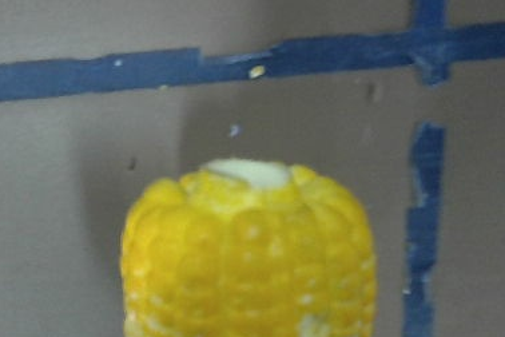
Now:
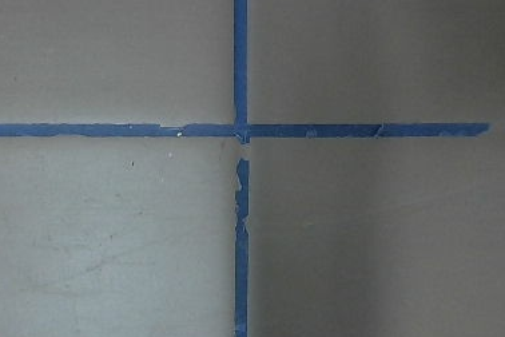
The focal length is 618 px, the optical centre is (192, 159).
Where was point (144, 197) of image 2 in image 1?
hidden
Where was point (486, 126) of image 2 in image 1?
out of view
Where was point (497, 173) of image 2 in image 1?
out of view
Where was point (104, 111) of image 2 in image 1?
[17, 33]
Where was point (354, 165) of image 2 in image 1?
out of view
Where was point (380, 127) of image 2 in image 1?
out of view
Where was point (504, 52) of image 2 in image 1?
out of view
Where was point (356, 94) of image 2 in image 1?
out of view
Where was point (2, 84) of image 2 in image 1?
out of view
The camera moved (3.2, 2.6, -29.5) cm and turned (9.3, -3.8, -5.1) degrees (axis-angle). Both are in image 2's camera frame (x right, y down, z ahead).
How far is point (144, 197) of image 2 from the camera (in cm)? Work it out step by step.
Match in image 1: hidden, so can't triangulate
Estimated depth ~ 47.8 cm
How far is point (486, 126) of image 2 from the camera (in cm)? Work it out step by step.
Match in image 1: out of view, so can't triangulate
Estimated depth ~ 46.1 cm
